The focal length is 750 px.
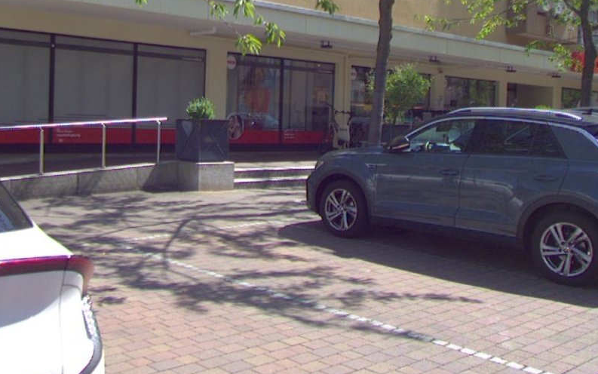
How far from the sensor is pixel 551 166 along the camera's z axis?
734 cm

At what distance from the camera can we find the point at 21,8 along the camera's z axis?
1307 centimetres

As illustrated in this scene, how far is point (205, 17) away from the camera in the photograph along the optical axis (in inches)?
540

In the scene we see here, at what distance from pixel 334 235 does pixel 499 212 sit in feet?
6.61

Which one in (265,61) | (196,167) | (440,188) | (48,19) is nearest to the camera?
(440,188)

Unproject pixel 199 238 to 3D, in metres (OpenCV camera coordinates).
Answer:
(-1.10, 0.55, 8.21)

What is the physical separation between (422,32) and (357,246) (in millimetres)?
11572

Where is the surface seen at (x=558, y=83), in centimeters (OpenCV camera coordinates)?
(952, -373, 2895)

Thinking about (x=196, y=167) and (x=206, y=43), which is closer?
(x=196, y=167)

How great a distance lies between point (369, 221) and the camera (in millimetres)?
8871

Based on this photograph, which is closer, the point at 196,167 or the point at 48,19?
the point at 196,167

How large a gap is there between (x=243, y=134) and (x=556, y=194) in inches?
438

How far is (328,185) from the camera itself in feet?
30.1

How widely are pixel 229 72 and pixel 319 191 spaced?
374 inches

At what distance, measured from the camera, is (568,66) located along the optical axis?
971 inches

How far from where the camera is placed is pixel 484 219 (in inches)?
306

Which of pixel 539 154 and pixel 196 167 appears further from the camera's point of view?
pixel 196 167

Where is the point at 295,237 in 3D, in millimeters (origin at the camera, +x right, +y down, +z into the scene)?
(-49, 551, 8749)

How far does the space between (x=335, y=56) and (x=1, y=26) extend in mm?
9242

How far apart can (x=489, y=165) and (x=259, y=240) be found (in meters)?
2.51

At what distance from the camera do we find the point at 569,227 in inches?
292

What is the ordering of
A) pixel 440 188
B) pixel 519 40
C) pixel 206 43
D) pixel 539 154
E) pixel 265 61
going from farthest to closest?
pixel 519 40, pixel 265 61, pixel 206 43, pixel 440 188, pixel 539 154

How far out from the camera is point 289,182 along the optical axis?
13.8 m
